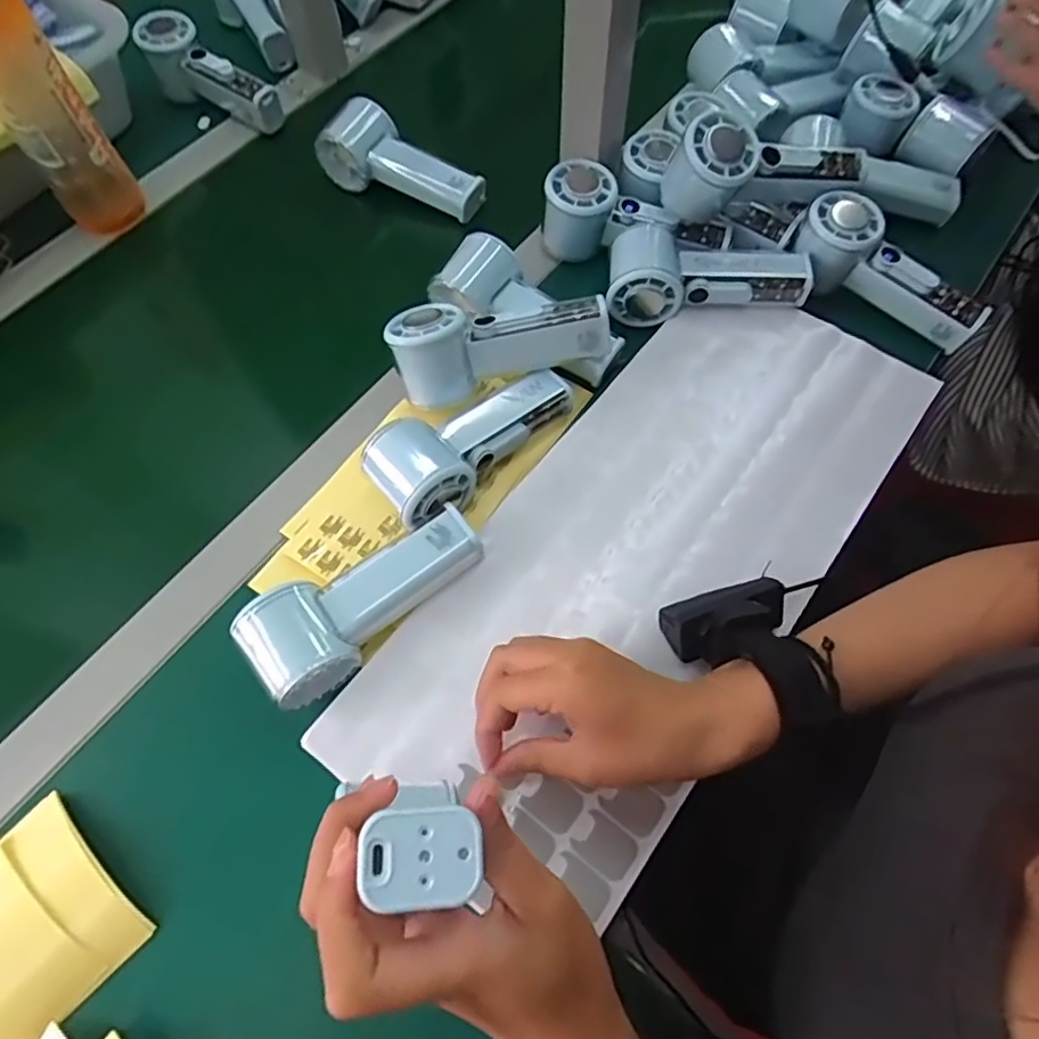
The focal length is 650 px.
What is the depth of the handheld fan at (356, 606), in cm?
40.4
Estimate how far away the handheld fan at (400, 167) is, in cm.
59.4
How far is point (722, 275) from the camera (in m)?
0.486
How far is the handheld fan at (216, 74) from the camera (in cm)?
64.4
